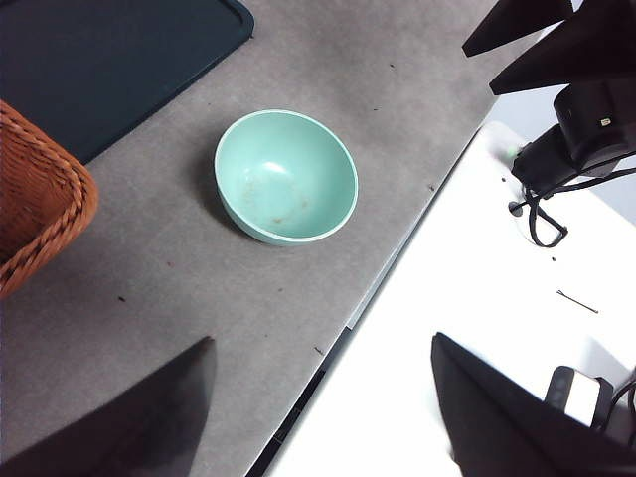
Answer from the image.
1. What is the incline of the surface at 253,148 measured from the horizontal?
64 degrees
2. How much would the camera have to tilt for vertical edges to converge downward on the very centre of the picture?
29 degrees
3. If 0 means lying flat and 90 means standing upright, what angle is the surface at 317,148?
65 degrees
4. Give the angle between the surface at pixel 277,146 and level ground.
62 degrees
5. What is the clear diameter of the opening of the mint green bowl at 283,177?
11.4 cm
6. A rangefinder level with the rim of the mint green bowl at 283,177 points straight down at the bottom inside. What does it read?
5.1 cm
